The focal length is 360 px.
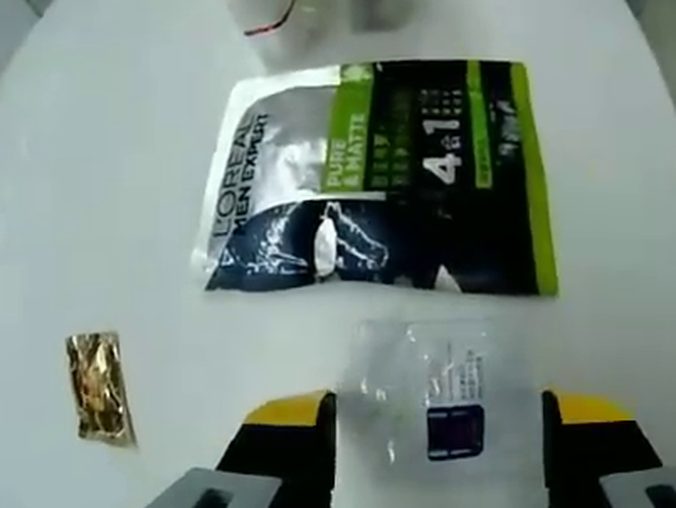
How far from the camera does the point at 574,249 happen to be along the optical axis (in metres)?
0.123

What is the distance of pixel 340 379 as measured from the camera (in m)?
0.135

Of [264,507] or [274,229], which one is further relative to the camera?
[274,229]

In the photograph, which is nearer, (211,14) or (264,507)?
(264,507)

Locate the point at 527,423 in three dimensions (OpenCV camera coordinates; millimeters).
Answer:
(69, 67, 112)

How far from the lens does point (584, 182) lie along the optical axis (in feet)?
0.419

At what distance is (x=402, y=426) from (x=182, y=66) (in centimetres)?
25.4

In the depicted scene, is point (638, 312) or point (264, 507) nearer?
point (264, 507)

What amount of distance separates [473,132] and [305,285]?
9.8 cm

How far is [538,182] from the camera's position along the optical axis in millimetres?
132

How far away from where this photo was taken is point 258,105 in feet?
0.579

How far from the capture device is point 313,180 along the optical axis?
0.502ft

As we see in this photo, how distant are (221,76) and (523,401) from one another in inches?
9.24

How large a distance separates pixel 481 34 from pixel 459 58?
25 millimetres

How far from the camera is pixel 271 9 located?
142mm

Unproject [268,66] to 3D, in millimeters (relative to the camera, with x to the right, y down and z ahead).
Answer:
(-46, -105, 183)

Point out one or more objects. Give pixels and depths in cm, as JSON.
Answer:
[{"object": "flat sachet pack", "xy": [380, 179], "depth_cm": 14.6}]

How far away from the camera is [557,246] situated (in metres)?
0.125
